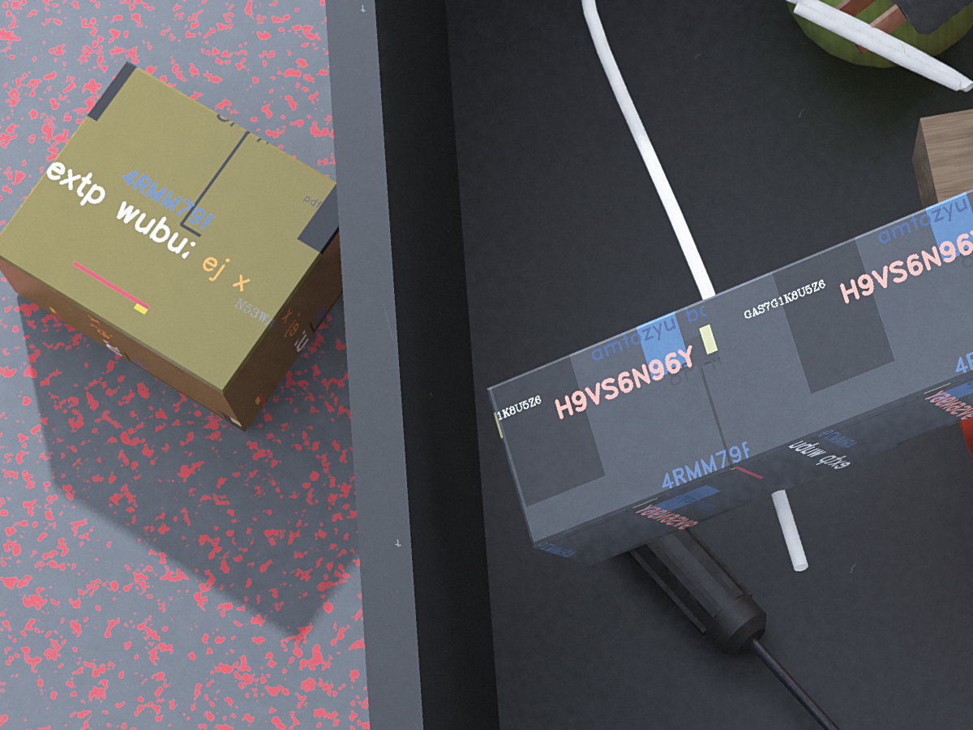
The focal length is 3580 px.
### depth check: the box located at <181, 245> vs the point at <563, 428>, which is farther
box located at <181, 245>

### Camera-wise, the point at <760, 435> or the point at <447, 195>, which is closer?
point at <760, 435>

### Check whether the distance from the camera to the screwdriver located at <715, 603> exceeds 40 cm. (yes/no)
yes

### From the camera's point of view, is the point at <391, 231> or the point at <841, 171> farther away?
point at <841, 171>

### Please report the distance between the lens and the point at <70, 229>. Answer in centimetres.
103.1

